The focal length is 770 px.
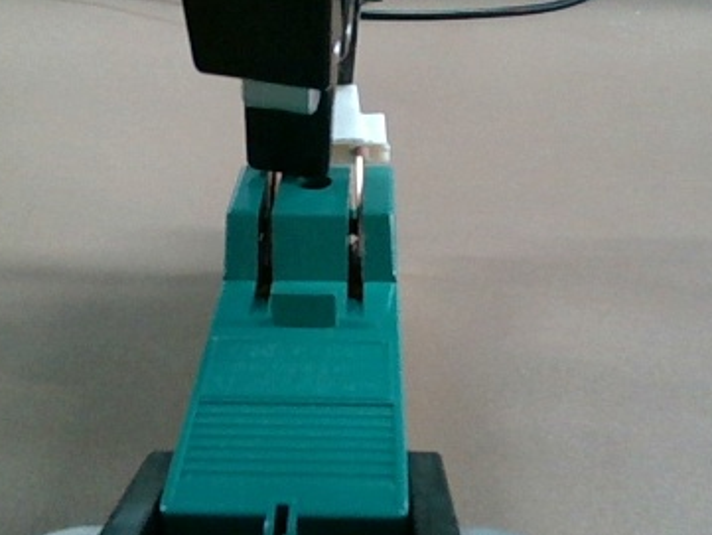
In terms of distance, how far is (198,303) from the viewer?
232 mm

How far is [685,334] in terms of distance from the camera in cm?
21.8

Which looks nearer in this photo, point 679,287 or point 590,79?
point 679,287

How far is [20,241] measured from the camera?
0.859 feet

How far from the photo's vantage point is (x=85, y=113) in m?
0.361

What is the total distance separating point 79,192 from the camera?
0.293m

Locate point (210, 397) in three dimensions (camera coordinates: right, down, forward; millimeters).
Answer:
(-29, 25, 151)

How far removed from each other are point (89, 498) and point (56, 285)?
0.297 ft

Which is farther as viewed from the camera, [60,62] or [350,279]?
[60,62]

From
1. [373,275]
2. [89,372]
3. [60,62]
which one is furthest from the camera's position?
[60,62]

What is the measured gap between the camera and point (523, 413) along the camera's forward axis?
0.191 meters

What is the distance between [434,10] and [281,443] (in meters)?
0.422

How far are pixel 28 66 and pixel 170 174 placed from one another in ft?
0.572

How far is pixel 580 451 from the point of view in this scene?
18.1 centimetres

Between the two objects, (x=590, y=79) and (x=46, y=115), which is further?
(x=590, y=79)

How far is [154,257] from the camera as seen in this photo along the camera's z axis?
0.253 m

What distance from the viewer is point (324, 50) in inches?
5.64

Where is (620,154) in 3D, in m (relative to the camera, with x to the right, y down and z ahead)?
(0.112, -0.048, 0.321)

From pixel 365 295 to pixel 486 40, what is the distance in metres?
0.326

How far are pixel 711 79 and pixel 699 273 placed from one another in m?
0.202

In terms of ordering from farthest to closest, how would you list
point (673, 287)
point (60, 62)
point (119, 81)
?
point (60, 62) → point (119, 81) → point (673, 287)

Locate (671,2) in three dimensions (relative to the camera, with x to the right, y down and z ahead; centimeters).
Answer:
(22.7, -19.0, 54.1)

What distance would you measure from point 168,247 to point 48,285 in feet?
0.132
